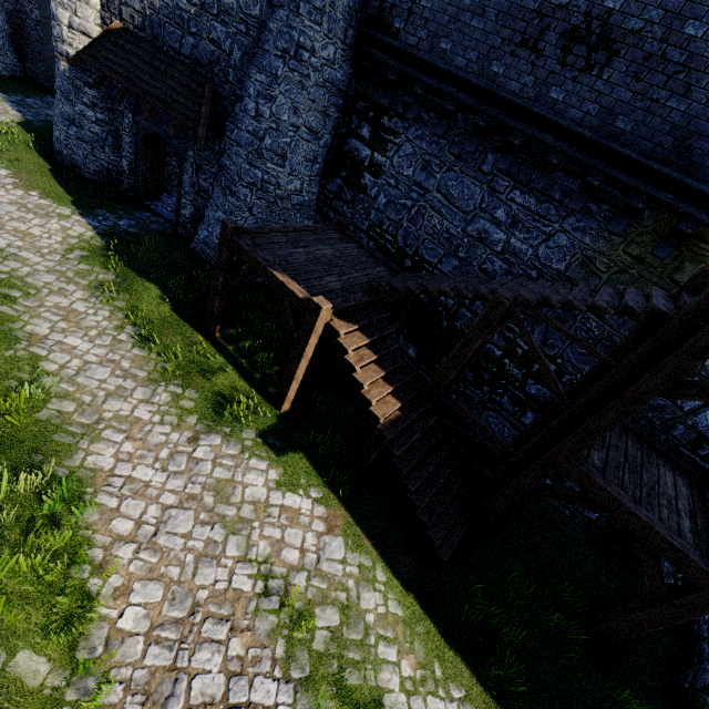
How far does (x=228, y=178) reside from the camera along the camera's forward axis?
11.1 meters

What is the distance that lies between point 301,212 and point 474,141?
5.55 m

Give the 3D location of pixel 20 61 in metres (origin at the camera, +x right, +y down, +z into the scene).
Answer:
(-18.12, -15.90, 19.23)

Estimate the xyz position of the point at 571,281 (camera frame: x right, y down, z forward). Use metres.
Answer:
(5.35, -1.79, 8.76)

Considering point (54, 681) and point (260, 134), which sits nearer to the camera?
point (54, 681)

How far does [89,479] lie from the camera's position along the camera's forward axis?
5.97m

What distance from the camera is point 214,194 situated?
1202 centimetres

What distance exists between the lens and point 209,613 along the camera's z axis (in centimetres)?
528

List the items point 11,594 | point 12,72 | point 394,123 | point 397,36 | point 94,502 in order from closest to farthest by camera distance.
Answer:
point 11,594 < point 94,502 < point 397,36 < point 394,123 < point 12,72

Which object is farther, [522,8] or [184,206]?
[184,206]

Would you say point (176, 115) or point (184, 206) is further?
point (184, 206)

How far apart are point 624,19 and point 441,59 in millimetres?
3669

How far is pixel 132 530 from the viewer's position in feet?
18.7

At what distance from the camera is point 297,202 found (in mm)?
11227

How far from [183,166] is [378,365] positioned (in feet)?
35.5

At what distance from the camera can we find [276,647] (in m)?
5.21

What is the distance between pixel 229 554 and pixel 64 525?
2444 mm

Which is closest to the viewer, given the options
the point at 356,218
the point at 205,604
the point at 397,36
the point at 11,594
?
the point at 11,594

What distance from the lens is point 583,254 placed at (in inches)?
332

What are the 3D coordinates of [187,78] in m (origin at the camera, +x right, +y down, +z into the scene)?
(-5.04, -8.36, 10.72)

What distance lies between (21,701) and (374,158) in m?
12.9

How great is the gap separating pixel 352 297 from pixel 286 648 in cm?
620

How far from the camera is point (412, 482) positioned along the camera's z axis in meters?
7.16
